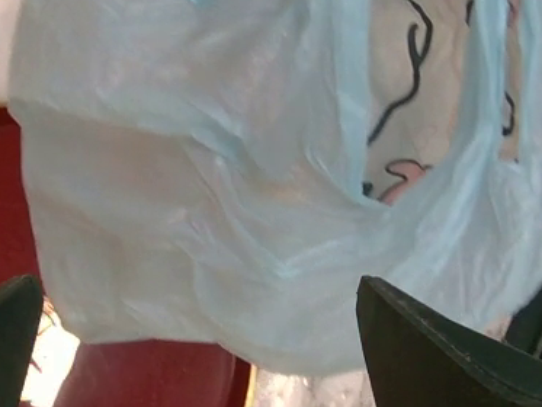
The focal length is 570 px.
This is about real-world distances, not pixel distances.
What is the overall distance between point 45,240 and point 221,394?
160 mm

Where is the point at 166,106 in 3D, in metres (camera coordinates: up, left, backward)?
(0.036, 0.039, -0.212)

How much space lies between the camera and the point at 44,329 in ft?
1.160

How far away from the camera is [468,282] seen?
0.696 ft

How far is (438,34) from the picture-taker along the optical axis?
0.407m

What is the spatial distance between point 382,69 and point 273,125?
0.217 m

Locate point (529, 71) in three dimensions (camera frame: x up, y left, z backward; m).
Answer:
(0.050, -0.098, -0.227)

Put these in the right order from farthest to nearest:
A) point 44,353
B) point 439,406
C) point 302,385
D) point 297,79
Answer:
point 302,385 > point 44,353 > point 297,79 > point 439,406

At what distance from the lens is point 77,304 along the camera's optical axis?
0.278 meters

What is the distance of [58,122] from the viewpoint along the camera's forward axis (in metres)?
0.236

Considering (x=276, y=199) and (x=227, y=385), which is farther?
(x=227, y=385)

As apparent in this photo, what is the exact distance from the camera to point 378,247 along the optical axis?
22.7 cm

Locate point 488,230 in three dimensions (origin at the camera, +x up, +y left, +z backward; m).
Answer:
(-0.010, -0.078, -0.213)

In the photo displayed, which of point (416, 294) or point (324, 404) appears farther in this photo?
point (324, 404)

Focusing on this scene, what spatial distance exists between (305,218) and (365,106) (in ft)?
0.158

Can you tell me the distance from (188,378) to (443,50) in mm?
284

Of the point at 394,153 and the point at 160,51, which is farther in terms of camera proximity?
the point at 394,153

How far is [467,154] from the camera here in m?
0.224

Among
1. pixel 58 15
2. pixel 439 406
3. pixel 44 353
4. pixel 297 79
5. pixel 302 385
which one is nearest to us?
pixel 439 406

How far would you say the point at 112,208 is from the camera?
0.238m

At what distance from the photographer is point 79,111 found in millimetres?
224

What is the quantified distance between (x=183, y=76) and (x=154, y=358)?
21.7 centimetres
